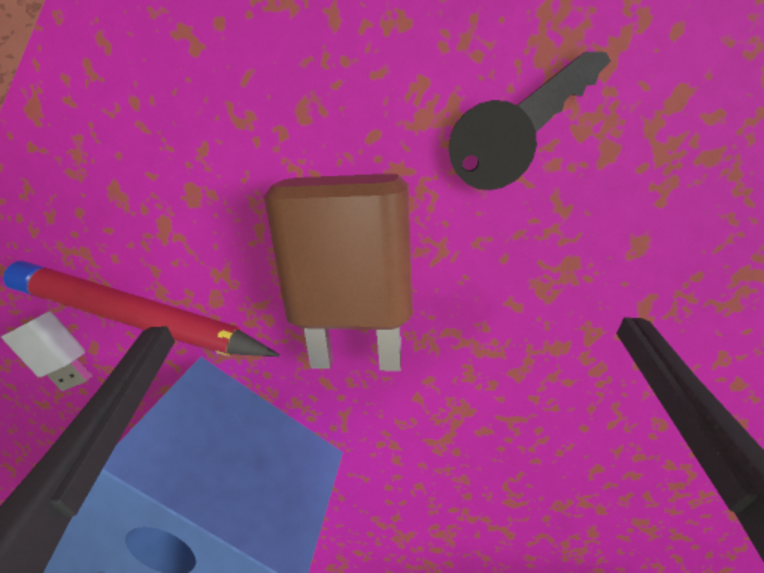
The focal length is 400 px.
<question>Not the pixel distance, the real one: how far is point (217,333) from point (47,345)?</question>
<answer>Roughly 6.5 cm</answer>
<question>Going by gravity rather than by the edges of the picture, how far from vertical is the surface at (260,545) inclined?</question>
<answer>Roughly 0°</answer>
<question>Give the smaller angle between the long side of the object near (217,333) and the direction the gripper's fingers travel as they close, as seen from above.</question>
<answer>Roughly 17°</answer>
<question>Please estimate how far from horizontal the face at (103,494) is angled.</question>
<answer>Roughly 0°</answer>
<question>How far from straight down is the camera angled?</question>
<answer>Roughly 26°</answer>
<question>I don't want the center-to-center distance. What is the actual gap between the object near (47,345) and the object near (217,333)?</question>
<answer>Roughly 0.9 cm</answer>
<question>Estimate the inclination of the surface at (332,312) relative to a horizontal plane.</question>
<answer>Roughly 0°</answer>
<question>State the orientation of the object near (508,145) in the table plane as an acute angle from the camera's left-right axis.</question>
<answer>Roughly 49°</answer>
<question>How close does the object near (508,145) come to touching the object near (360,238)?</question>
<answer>Roughly 1.2 cm</answer>
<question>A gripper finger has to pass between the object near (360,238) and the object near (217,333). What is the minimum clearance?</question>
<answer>Roughly 1.2 cm</answer>
